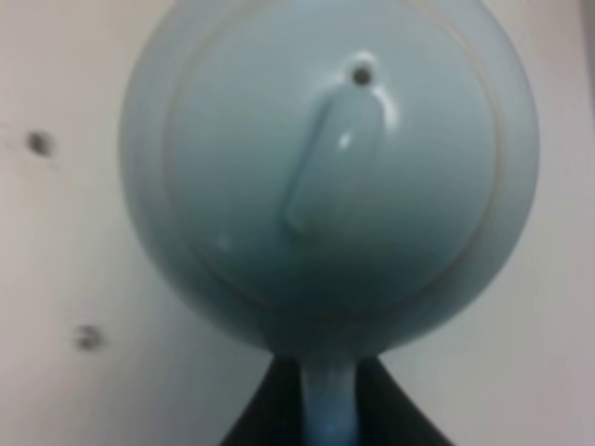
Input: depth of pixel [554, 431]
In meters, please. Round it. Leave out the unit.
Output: 0.35
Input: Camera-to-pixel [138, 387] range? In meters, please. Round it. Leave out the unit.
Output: 0.25
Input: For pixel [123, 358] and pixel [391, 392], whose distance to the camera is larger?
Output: pixel [123, 358]
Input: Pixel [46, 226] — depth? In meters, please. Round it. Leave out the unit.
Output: 0.24
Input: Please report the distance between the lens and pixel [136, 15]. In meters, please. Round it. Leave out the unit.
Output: 0.25
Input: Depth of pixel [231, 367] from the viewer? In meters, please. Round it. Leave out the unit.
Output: 0.27
